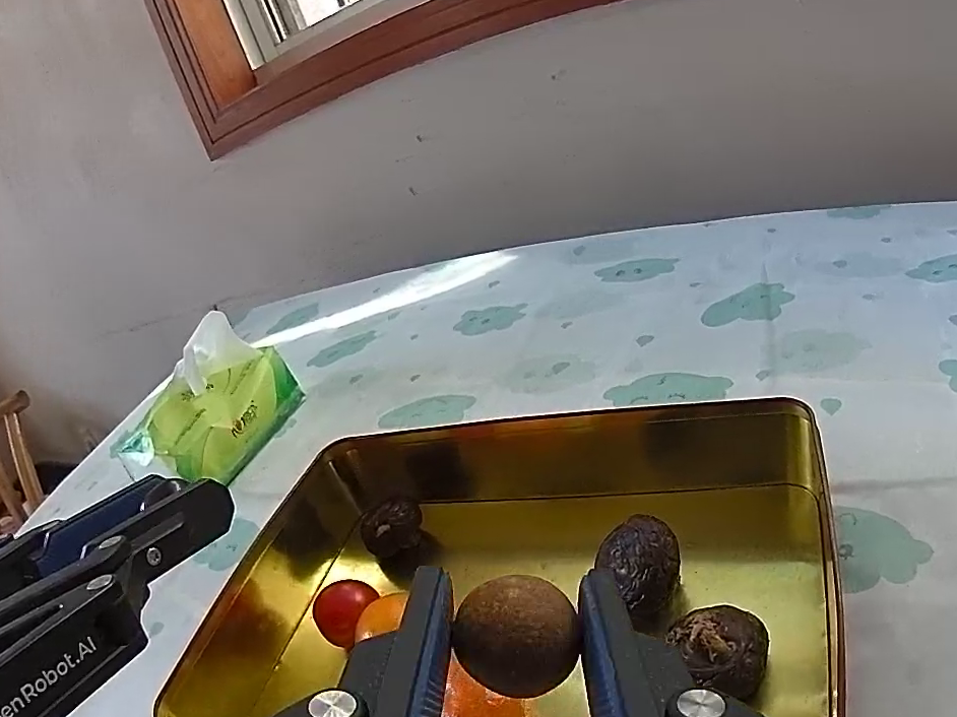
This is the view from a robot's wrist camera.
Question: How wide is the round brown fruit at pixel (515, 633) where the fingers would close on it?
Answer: 2.3cm

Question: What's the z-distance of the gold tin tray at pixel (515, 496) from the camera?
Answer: 30.6cm

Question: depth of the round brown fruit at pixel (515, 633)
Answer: 10.5cm

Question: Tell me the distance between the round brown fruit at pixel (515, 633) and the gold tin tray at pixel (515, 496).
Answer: 20.2cm

